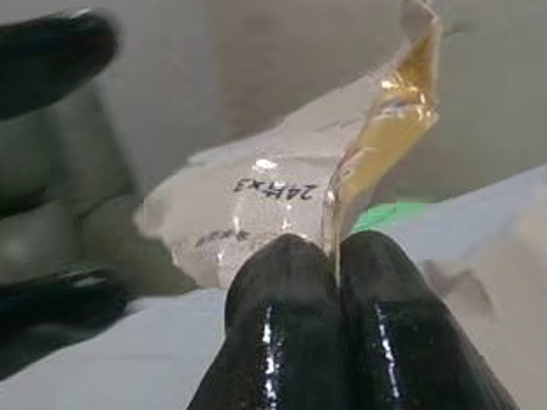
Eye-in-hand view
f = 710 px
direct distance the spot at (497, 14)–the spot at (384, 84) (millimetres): 984
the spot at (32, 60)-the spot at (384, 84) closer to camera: spot at (384, 84)
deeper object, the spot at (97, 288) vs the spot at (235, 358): spot at (97, 288)
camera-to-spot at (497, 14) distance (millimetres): 1029
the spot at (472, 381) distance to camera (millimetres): 64
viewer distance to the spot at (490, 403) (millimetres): 62
